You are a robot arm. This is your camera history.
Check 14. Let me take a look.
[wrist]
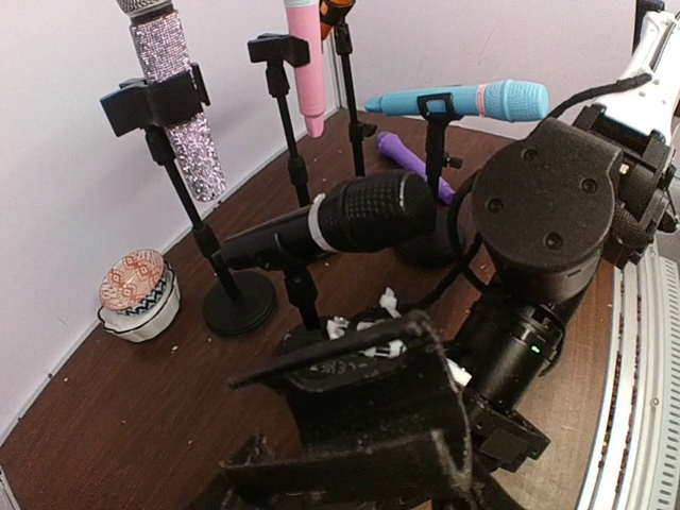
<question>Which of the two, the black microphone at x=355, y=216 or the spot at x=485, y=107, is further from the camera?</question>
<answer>the spot at x=485, y=107</answer>
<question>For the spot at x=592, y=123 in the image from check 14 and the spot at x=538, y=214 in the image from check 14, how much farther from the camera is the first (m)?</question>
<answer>0.059 metres</answer>
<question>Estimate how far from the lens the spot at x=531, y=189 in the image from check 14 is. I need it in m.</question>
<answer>0.119 metres</answer>
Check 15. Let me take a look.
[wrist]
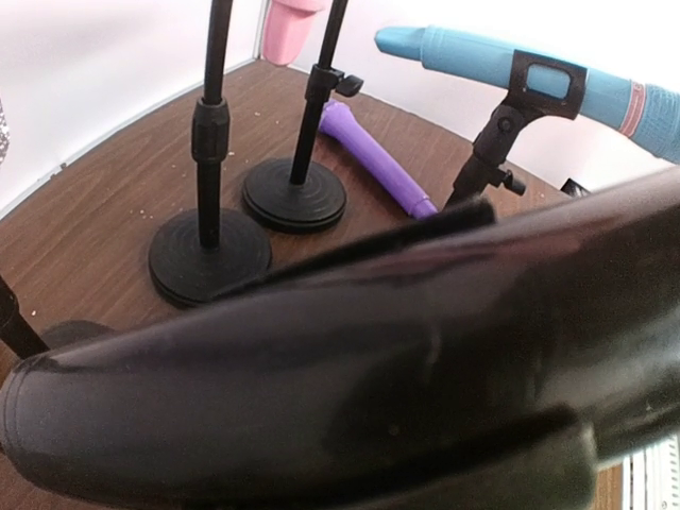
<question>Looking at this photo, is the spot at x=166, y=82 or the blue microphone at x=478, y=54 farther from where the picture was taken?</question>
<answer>the spot at x=166, y=82</answer>
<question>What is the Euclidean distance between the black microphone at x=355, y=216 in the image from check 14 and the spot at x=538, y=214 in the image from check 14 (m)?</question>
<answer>0.099 metres</answer>
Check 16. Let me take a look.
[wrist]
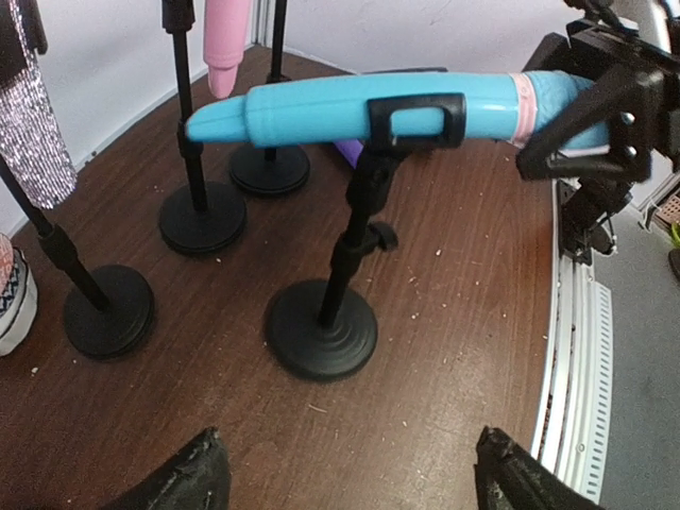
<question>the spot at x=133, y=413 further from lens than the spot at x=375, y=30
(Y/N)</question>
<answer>N</answer>
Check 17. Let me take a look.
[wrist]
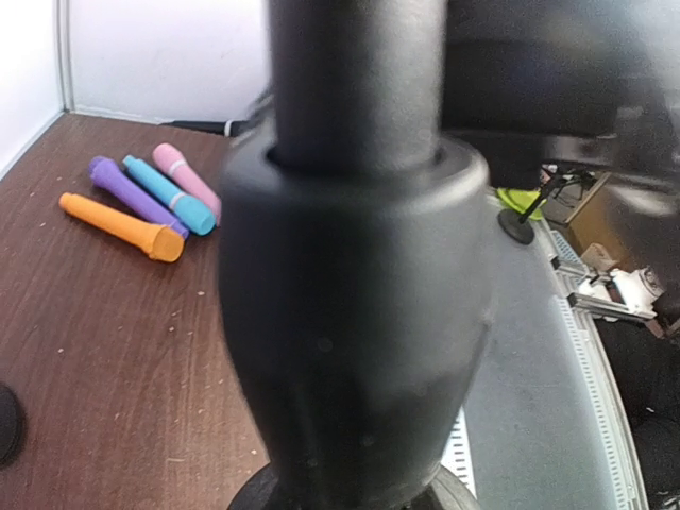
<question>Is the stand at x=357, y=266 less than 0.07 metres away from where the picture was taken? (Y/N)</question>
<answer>Y</answer>
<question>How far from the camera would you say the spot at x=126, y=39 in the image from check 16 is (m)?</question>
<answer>0.406 metres</answer>
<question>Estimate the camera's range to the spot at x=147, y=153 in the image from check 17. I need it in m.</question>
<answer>0.585 metres</answer>
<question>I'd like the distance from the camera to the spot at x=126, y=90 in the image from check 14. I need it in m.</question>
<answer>0.239 metres</answer>
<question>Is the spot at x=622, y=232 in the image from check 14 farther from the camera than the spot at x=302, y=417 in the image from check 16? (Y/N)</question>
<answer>N</answer>
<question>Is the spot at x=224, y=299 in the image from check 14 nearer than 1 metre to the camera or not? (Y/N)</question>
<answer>Y</answer>
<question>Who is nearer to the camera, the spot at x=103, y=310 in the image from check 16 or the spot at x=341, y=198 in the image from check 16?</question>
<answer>the spot at x=103, y=310 in the image from check 16</answer>
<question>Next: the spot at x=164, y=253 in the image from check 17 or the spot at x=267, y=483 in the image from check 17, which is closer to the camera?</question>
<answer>the spot at x=267, y=483 in the image from check 17</answer>
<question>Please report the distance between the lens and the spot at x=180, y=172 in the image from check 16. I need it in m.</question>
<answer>0.447 metres</answer>
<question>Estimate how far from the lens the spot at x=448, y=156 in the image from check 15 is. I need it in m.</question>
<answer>0.538 metres</answer>
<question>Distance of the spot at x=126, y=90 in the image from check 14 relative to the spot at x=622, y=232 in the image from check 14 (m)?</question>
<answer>0.372 metres</answer>
